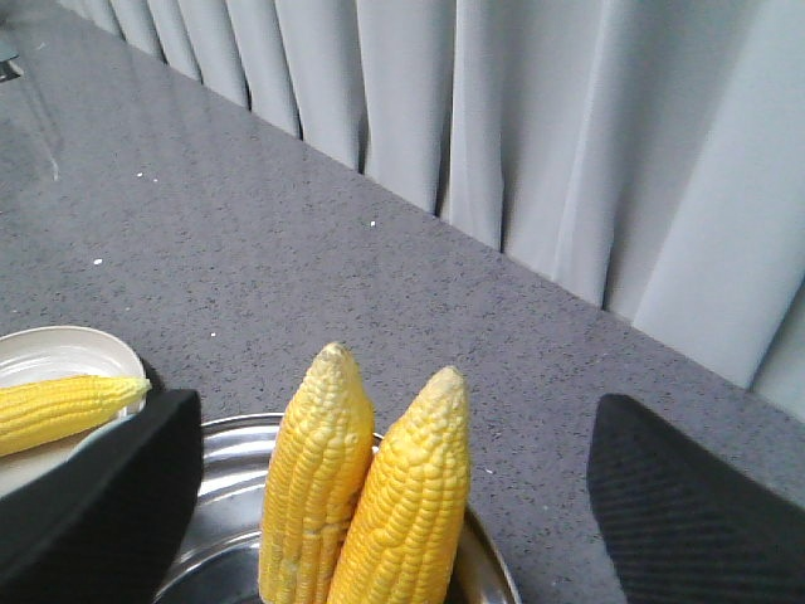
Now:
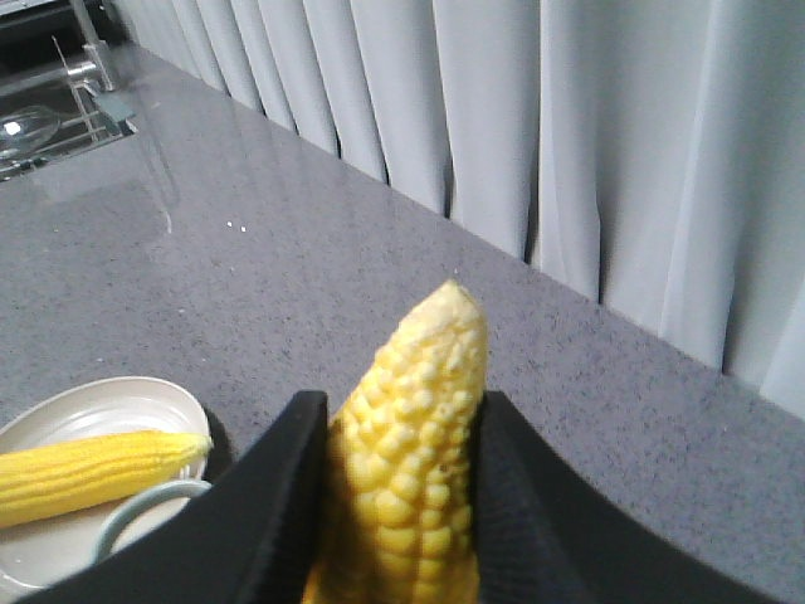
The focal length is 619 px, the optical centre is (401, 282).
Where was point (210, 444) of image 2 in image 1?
[148, 386]
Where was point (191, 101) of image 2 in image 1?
[82, 44]
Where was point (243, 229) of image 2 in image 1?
[155, 180]
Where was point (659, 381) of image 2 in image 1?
[552, 318]
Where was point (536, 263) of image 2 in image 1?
[446, 216]
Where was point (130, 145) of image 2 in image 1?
[16, 88]
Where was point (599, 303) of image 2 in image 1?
[501, 252]
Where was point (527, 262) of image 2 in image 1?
[438, 215]
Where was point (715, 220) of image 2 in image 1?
[600, 179]
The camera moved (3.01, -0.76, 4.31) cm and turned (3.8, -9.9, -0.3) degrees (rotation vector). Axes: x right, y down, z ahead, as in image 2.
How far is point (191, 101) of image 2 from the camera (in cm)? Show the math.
Same point in image 1: (82, 44)
Lens distortion: small
Corrected for the turn = (82, 44) rotated by (-3.8, 9.9, 0.3) degrees = (214, 103)
Disparity in x = 214 - 191 = 23 px
Pixels from centre = 214 - 401 = -187 px
Depth = (focal length × move right - pixels from centre × move ahead) / disparity = (619 × 3.01 - (-187) × 4.31) / 23 = (1863.19 - (-805.97)) / 23 = 2669.16 / 23 = 116.1 cm
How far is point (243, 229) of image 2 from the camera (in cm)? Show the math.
Same point in image 1: (155, 180)
Lens distortion: small
Corrected for the turn = (155, 180) rotated by (-3.8, 9.9, 0.3) degrees = (274, 225)
Disparity in x = 274 - 243 = 31 px
Pixels from centre = 274 - 401 = -127 px
Depth = (focal length × move right - pixels from centre × move ahead) / disparity = (619 × 3.01 - (-127) × 4.31) / 31 = (1863.19 - (-547.37)) / 31 = 2410.56 / 31 = 77.8 cm
